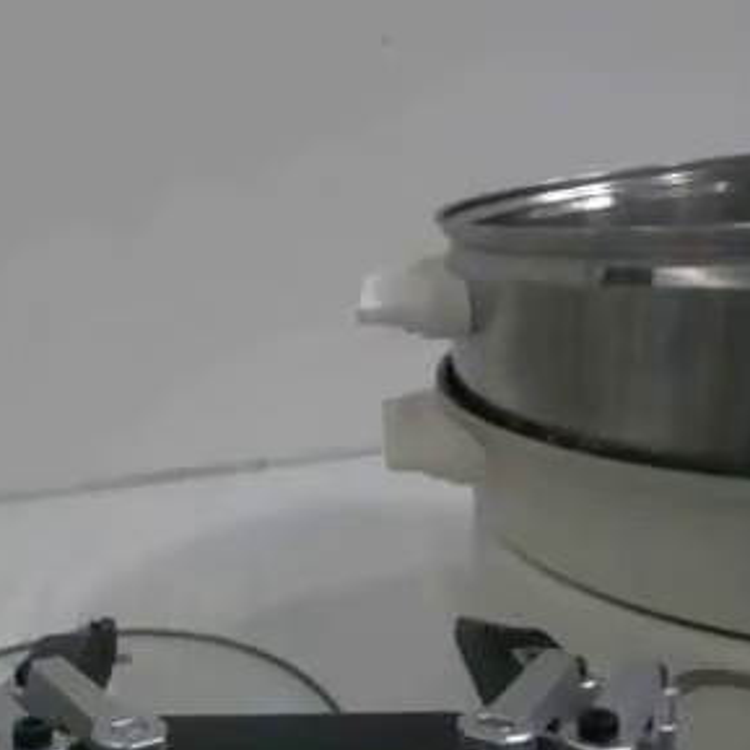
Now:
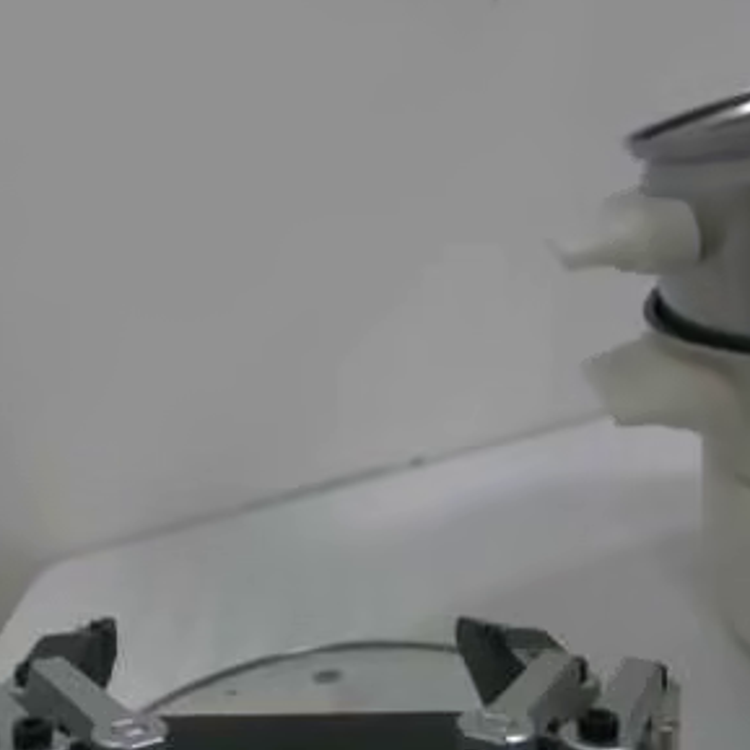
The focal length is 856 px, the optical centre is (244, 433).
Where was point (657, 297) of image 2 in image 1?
[450, 358]
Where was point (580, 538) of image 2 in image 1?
[380, 557]
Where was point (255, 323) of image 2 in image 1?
[121, 310]
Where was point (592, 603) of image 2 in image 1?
[373, 619]
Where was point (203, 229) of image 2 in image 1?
[81, 211]
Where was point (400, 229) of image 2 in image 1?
[271, 242]
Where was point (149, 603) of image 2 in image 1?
out of view
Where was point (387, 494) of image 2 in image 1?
[225, 491]
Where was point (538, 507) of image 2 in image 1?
[354, 522]
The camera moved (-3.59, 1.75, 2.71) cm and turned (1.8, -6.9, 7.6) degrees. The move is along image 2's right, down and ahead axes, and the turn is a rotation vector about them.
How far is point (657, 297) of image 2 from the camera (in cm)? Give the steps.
Match in image 1: (450, 358)
Lens distortion: small
Without the rotation = (450, 358) rotated by (-1.8, 6.9, -7.6) degrees = (551, 348)
Shift in x = 551 - 657 = -106 px
Pixels from centre = 551 - 244 = 307 px
Depth = (focal length · move right - pixels from centre · move ahead) / shift = (856 · (-3.59) - 307 · 2.71) / (-106) = (-3073.04 - 831.97) / (-106) = -3905.01 / (-106) = 36.8 cm
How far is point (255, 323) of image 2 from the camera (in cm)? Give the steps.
Match in image 1: (121, 310)
Lens distortion: small
Without the rotation = (121, 310) rotated by (-1.8, 6.9, -7.6) degrees = (212, 349)
Shift in x = 212 - 255 = -43 px
Pixels from centre = 212 - 244 = -32 px
Depth = (focal length · move right - pixels from centre · move ahead) / shift = (856 · (-3.59) - (-32) · 2.71) / (-43) = (-3073.04 - (-86.72)) / (-43) = -2986.32 / (-43) = 69.4 cm
